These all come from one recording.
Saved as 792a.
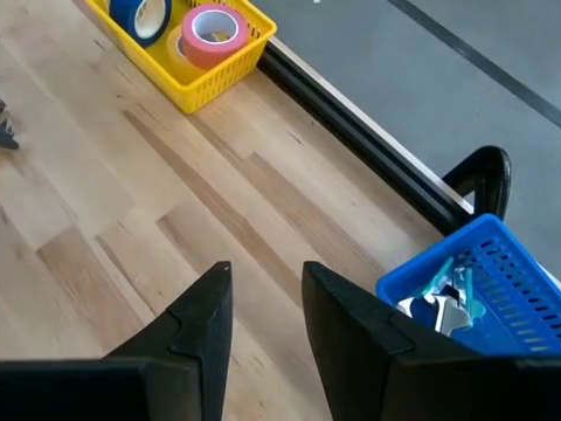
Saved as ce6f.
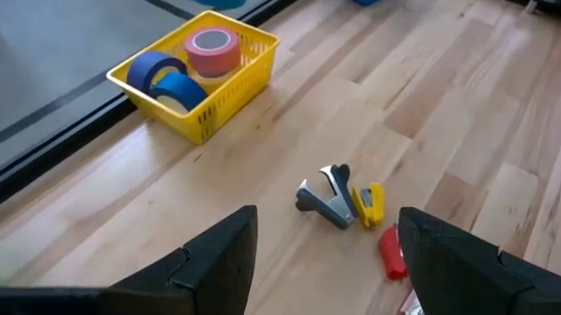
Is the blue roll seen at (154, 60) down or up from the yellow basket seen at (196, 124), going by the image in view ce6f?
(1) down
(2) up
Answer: (2) up
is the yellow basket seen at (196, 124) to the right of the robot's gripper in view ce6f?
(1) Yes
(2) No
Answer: (2) No
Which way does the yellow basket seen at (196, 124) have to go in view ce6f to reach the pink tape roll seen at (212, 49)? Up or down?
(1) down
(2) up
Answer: (2) up
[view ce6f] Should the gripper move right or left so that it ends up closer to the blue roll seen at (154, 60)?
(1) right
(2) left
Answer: (2) left
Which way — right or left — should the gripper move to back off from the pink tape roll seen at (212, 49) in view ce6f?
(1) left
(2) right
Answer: (2) right
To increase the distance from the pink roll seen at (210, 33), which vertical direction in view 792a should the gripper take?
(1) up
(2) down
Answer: (2) down
